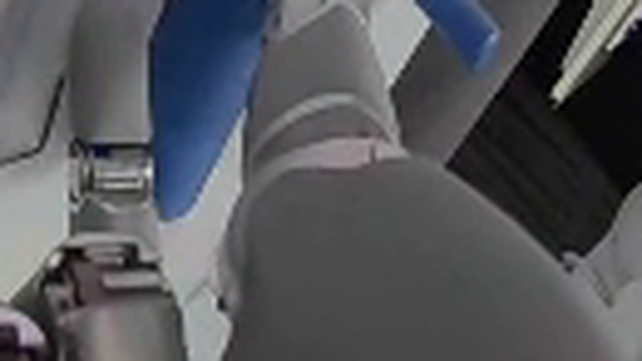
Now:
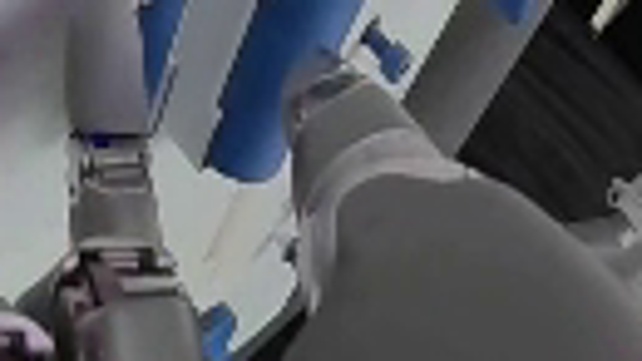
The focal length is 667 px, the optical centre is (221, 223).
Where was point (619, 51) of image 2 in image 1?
[577, 127]
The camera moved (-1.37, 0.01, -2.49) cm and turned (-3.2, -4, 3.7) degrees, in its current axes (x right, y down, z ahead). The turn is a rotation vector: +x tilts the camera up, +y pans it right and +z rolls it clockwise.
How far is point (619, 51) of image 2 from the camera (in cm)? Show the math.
Match in image 1: (577, 127)
Lens distortion: too large to triangulate
Depth: about 234.6 cm
